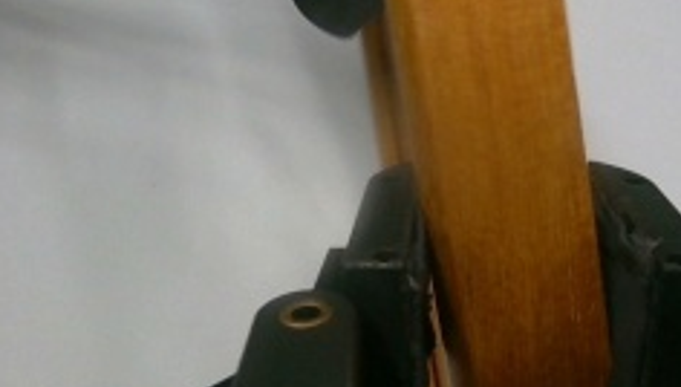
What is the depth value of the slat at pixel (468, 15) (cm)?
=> 7.9 centimeters
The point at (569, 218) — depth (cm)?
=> 8.0 centimeters
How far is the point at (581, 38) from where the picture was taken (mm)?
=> 335 millimeters
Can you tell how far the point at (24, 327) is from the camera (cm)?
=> 24.0 centimeters
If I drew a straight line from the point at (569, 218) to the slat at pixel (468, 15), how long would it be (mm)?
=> 30 millimeters
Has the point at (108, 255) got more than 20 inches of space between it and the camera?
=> no
